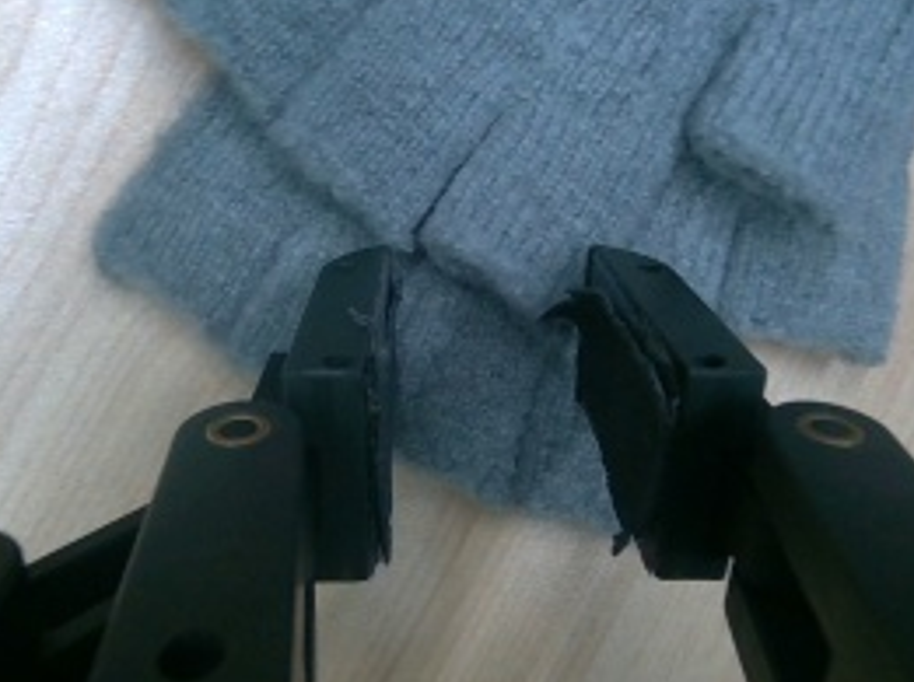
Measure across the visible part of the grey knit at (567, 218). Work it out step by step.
True size ≈ 12.7 cm
Endpoints: (106, 218), (905, 218)
Size in the image = 905 - 106 = 799 px
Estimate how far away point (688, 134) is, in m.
0.11
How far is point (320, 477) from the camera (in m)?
0.08
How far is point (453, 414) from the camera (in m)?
0.10
